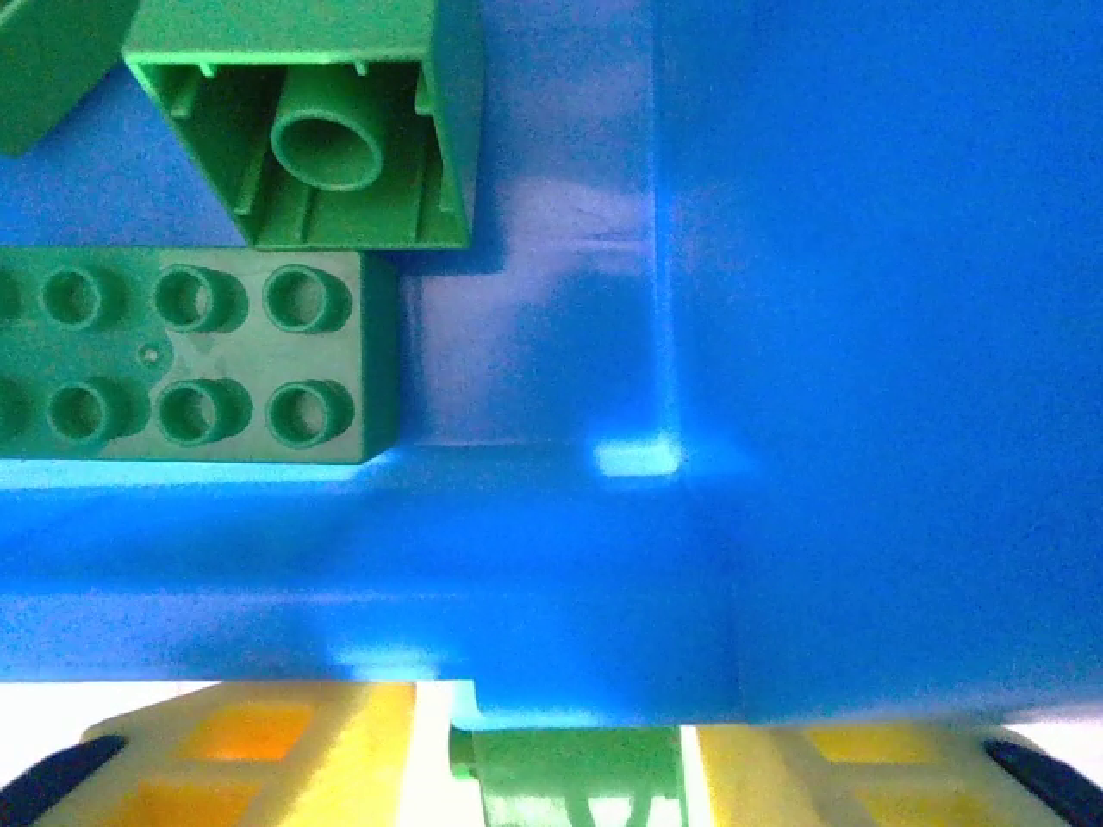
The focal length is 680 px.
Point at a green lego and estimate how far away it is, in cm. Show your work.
Location: (143, 352)
Edge pixels: (197, 459), (200, 250)
Size in the image = √((200 - 197)² + (459 - 250)²) = 209 px
Real size ≈ 2.9 cm
Depth = focal length × real size / size in the image = 680 × 2.9 / 209 = 9.4 cm
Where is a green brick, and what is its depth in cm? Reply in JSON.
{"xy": [59, 43], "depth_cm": 9.6}
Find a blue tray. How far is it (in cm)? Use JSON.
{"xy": [645, 448], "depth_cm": 11.3}
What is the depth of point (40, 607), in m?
0.072
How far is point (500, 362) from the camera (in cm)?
11.3
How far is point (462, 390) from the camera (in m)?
0.113
